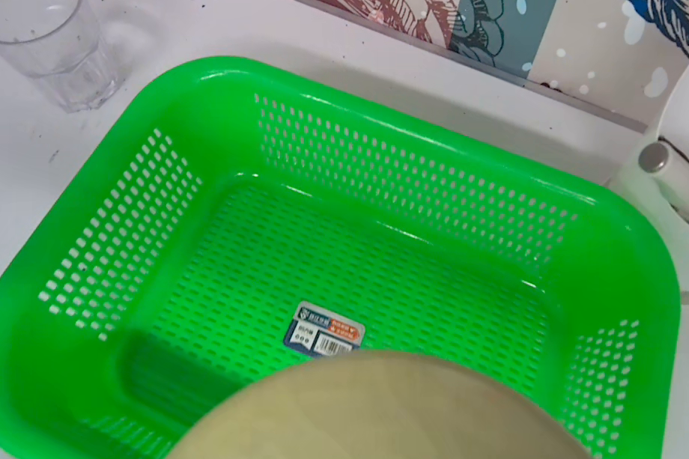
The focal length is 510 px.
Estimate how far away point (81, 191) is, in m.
0.32
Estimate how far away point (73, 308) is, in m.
0.33
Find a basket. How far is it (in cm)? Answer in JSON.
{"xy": [274, 225], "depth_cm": 42.2}
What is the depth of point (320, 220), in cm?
42.5
